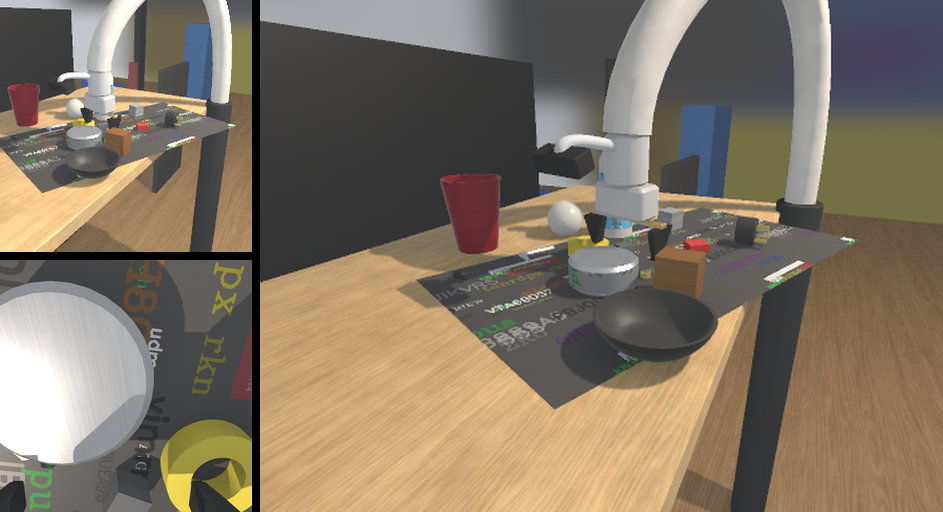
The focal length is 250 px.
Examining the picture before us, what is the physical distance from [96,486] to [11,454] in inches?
2.33

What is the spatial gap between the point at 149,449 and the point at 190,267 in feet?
0.35

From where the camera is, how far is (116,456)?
0.16 meters

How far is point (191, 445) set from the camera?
0.461 ft

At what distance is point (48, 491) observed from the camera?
0.17 metres

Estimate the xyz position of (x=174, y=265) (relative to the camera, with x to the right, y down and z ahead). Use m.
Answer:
(0.024, -0.059, 0.126)

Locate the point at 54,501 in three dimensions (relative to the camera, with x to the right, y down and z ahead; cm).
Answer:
(-4.9, 7.9, 17.0)

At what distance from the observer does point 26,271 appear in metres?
0.12

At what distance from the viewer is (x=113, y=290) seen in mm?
127

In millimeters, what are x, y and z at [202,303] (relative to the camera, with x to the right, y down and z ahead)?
(40, -43, 133)

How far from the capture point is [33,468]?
0.16 meters

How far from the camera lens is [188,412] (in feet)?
0.51

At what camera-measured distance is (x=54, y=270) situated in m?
0.12

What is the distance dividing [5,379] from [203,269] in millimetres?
108

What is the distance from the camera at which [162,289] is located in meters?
0.13
